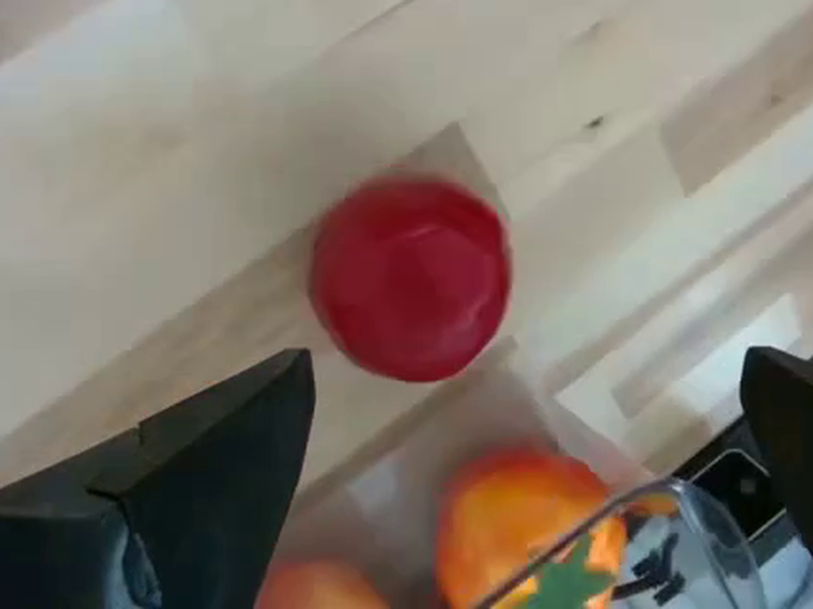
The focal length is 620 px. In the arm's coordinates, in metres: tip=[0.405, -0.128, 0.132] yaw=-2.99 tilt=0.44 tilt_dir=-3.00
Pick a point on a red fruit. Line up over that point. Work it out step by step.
Red fruit: at (410, 269)
Where the gripper would land: (391, 252)
Error right in the picture ≈ 0.004 m
Error up in the picture ≈ -0.005 m
Picture right, in the arm's axes = (cos(yaw), sin(yaw)) = (cos(-2.99), sin(-2.99)) = (-0.989, -0.151)
Picture up, in the arm's axes = (-sin(yaw), cos(yaw)) = (0.151, -0.989)
Move = error right × picture right + error up × picture up = 0.004 × (-0.989, -0.151) + (-0.005) × (0.151, -0.989) = (-0.005, 0.004) m
Target = tip + move = (0.405, -0.128) + (-0.005, 0.004) = (0.400, -0.124) m
Length of the move = √((-0.005)² + 0.004²) = 0.006 m
Lined up already (within 0.02 m)? 0.006 < 0.02, so yes
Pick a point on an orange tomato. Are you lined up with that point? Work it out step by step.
Orange tomato: at (528, 491)
Where the gripper would land: (391, 252)
Error right in the picture ≈ 0.051 m
Error up in the picture ≈ -0.105 m
Picture right, in the arm's axes = (cos(yaw), sin(yaw)) = (cos(-2.99), sin(-2.99)) = (-0.989, -0.151)
Picture up, in the arm's axes = (-sin(yaw), cos(yaw)) = (0.151, -0.989)
Move = error right × picture right + error up × picture up = 0.051 × (-0.989, -0.151) + (-0.105) × (0.151, -0.989) = (-0.066, 0.096) m
Target = tip + move = (0.405, -0.128) + (-0.066, 0.096) = (0.339, -0.032) m
Length of the move = √((-0.066)² + 0.096²) = 0.116 m
Lined up (within 0.02 m)? 0.116 ≥ 0.02, so no
